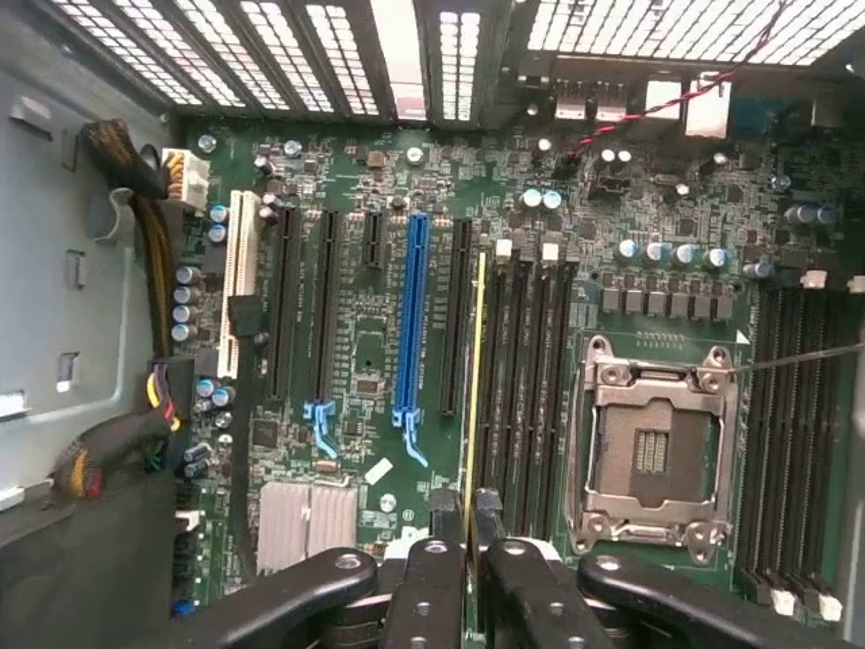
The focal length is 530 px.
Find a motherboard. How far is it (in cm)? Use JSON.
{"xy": [508, 314], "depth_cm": 25.0}
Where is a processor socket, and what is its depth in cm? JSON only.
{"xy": [650, 483], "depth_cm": 24.6}
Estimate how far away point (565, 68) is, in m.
0.222
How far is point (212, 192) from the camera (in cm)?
25.6
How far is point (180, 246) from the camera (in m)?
0.255
